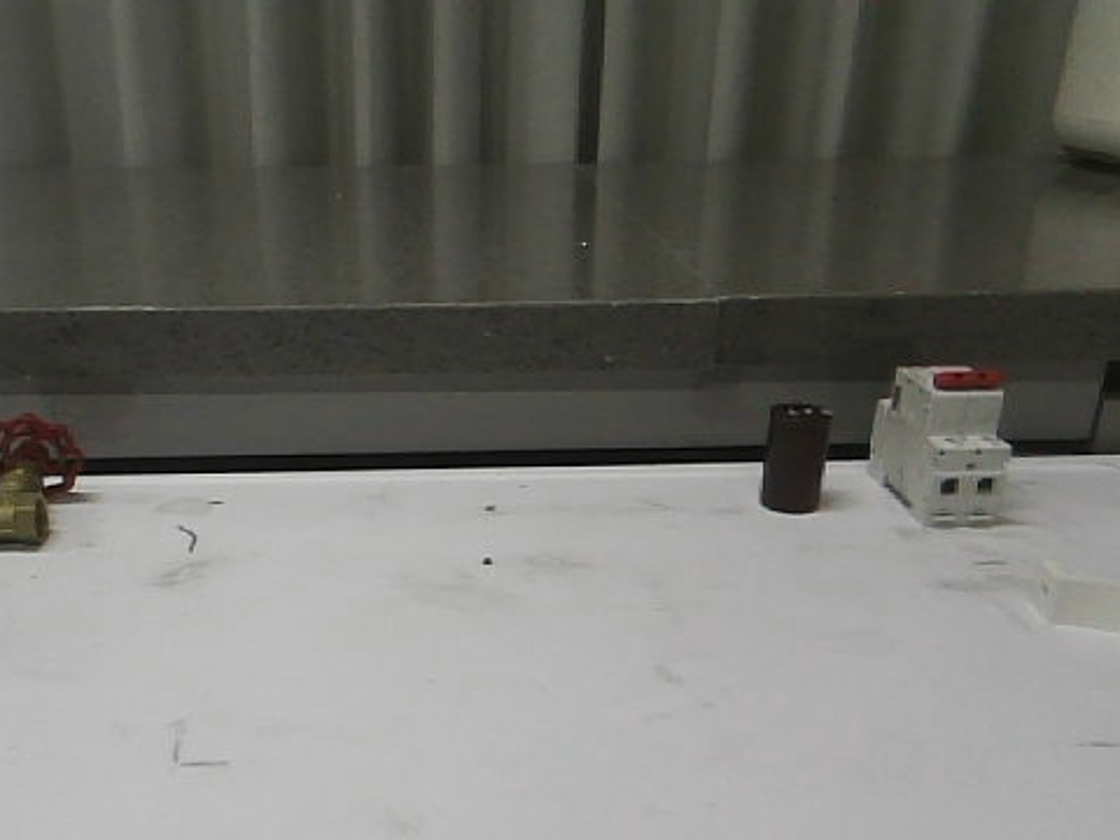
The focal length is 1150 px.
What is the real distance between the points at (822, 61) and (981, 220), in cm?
28.8
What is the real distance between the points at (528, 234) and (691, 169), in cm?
20.0
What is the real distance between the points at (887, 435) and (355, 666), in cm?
32.7
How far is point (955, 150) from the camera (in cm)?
121.9
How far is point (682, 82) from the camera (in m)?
1.256
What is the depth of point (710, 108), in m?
1.213
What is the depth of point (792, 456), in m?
0.577
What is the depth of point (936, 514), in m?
0.571
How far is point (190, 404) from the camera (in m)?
0.651
